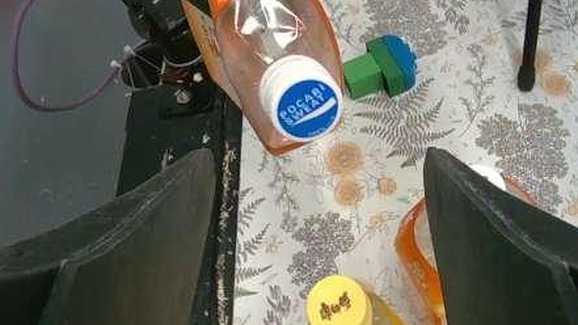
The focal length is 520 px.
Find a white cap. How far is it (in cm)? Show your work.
Pixel: (302, 98)
Opposite edges: (279, 59), (323, 134)
Size in the image = √((323 - 279)² + (134 - 59)²) = 87 px
Real size ≈ 3.4 cm
Distance = focal length × real size / size in the image = 520 × 3.4 / 87 = 20.3 cm
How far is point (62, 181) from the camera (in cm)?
60.1
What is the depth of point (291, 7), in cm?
23.2
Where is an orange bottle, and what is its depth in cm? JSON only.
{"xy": [266, 37], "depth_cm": 22.3}
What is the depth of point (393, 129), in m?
0.554
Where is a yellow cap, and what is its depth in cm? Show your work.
Pixel: (340, 312)
Opposite edges: (310, 321), (368, 302)
Size in the image = √((368 - 310)² + (321 - 302)²) = 61 px
Real size ≈ 2.8 cm
Distance = focal length × real size / size in the image = 520 × 2.8 / 61 = 23.9 cm
